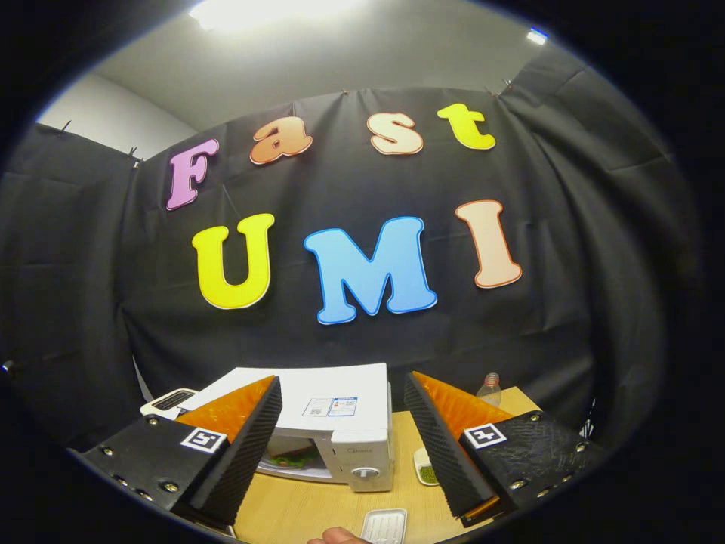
As far as I can tell, pixel 292,227 is 69.2cm from the camera.
The depth of pixel 437,193 is 69.1cm.
Pixel 508,217 sits deeper in the scene than pixel 475,425, by 59.2cm.
